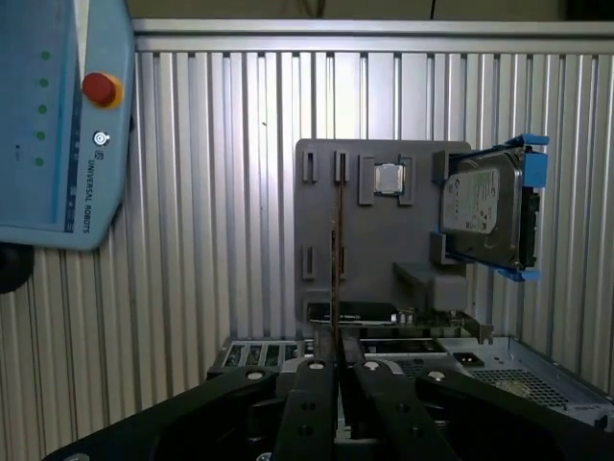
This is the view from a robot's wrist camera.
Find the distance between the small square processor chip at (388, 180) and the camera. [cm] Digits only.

43.5

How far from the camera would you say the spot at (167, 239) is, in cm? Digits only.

44.7

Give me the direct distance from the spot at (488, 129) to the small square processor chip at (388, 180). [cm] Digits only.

14.1

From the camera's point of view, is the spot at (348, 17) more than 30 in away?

no

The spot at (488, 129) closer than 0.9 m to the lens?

yes

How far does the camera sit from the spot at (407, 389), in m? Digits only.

0.098

